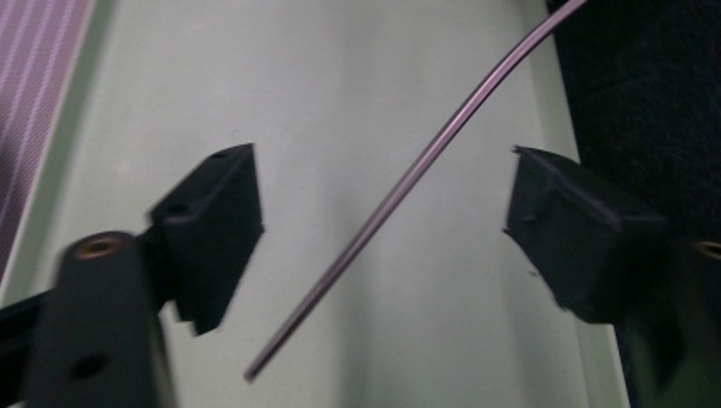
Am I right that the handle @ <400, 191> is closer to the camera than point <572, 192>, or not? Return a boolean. false
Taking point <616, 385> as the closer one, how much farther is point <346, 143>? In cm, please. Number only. 4.6
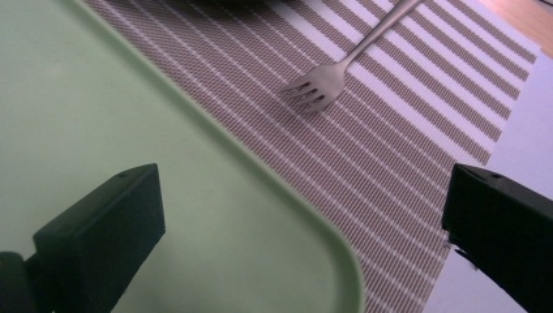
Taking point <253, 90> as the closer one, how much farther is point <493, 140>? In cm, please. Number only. 2.7
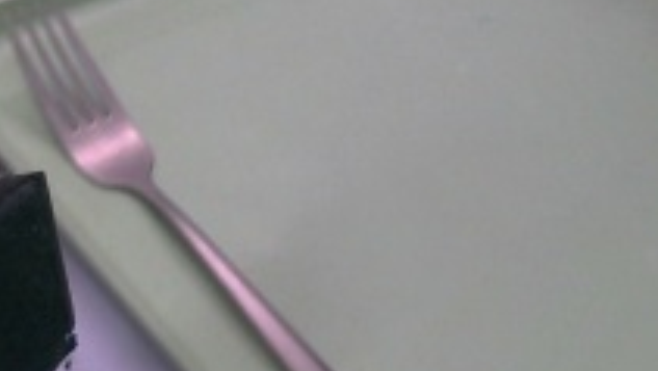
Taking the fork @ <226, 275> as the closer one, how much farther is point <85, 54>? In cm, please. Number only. 3.9
